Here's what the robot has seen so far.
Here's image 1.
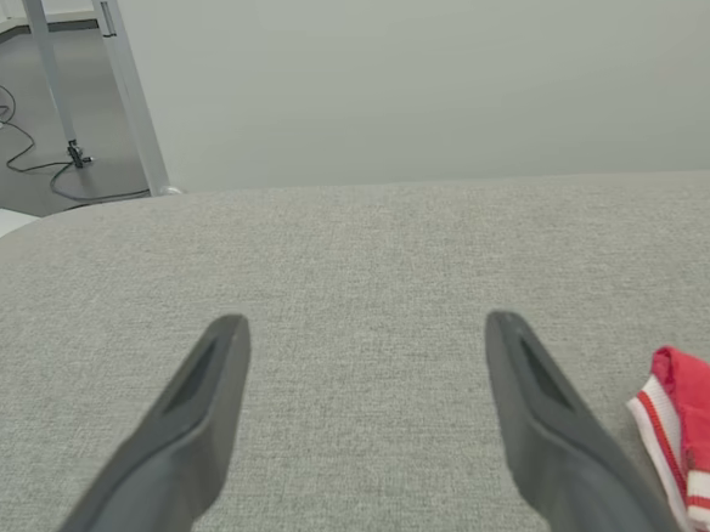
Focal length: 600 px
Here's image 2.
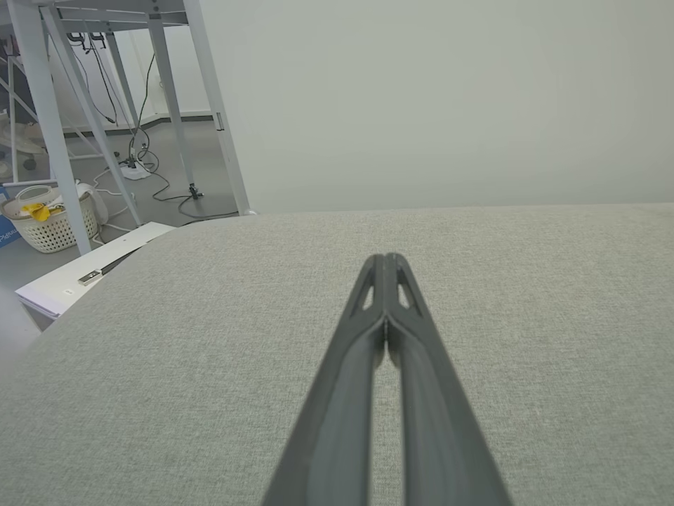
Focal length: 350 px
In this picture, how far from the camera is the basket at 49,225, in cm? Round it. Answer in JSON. {"answer_cm": 106}
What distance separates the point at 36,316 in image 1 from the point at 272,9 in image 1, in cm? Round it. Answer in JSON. {"answer_cm": 38}
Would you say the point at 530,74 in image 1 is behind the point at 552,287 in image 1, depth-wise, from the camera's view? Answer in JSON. {"answer": true}
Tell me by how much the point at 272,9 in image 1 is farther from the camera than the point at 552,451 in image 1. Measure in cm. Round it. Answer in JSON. {"answer_cm": 47}
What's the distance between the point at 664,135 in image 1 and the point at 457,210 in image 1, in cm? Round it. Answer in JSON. {"answer_cm": 33}
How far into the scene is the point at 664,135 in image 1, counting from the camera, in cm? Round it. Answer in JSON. {"answer_cm": 57}
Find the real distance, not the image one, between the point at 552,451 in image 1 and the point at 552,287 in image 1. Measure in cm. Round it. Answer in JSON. {"answer_cm": 21}
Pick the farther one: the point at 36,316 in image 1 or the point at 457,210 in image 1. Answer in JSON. {"answer": "point at 457,210 in image 1"}
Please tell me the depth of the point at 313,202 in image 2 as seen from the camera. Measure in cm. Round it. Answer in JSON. {"answer_cm": 69}
